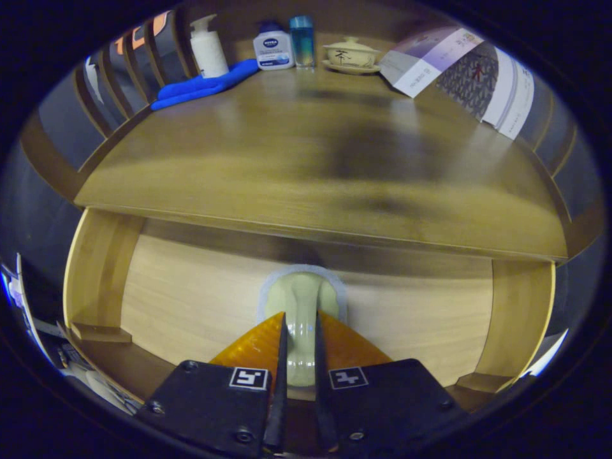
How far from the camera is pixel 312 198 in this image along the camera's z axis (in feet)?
0.317

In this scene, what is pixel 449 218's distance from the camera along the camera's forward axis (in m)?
0.088

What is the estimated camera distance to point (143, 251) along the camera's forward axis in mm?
211

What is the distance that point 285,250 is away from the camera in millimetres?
207

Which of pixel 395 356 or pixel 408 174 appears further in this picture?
pixel 395 356

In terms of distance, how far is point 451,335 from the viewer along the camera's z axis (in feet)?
0.472

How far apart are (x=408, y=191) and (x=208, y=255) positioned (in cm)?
20.4

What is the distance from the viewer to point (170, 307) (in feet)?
0.582

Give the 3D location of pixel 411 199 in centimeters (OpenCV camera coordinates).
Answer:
(5.4, -1.8, 9.4)

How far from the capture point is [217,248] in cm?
21.2

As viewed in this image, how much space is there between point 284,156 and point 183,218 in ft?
0.231

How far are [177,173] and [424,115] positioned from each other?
0.218 meters

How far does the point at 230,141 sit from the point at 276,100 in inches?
3.24

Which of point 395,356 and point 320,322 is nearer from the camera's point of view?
point 320,322

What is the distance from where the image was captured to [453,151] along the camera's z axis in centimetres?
11.4

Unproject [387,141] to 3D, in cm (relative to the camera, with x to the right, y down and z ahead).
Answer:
(5.5, -6.7, 11.8)

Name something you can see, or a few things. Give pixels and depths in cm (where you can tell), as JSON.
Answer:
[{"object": "cream lidded tea bowl", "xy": [350, 54]}, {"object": "small white bottle", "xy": [273, 48]}, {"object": "slim blue bottle", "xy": [302, 39]}, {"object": "open folded leaflet", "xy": [463, 69]}, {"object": "wide wooden counter", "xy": [298, 159], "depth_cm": 11.0}, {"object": "blue cloth", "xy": [202, 86]}]
